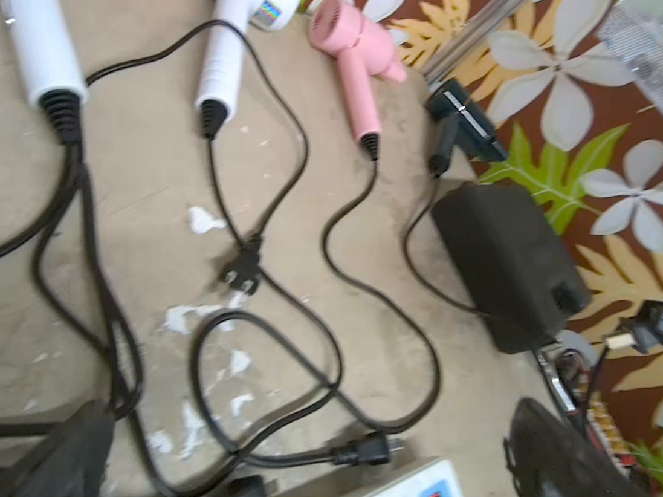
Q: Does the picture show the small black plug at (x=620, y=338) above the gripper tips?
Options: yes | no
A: yes
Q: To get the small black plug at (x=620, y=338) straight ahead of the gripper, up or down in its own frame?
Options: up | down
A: down
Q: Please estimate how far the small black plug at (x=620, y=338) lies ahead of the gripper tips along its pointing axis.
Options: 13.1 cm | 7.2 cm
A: 13.1 cm
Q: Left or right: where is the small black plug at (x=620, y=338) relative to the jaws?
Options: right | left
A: right
